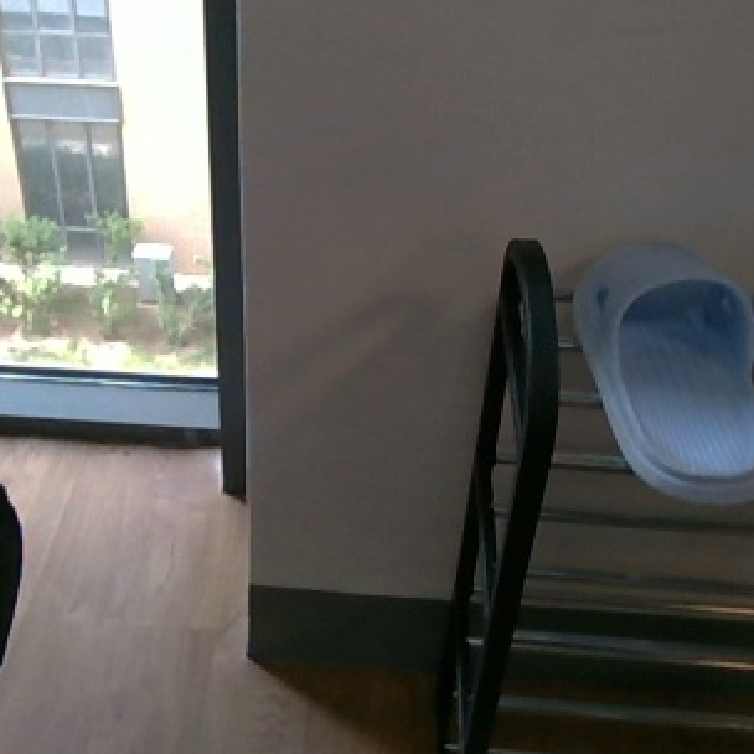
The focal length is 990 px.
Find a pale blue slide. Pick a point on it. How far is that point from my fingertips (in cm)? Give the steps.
Where the fingertips would meet: pixel (411, 520), depth ≈ 10.2 cm
Pale blue slide: pixel (663, 323), depth ≈ 58.1 cm
Forward = object depth - fingertip depth = 58.1 - 10.2 = 47.9 cm
Right of the fingertips ≈ 19.0 cm
Down from the fingertips ≈ -1.4 cm
Total distance = sqrt(forward^2 + right^2 + down^2) = sqrt(47.9^2 + 19.0^2 + (-1.4)^2) = 51.5 cm
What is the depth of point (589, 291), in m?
0.611
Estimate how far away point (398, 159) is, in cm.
60.3
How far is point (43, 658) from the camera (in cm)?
100.1
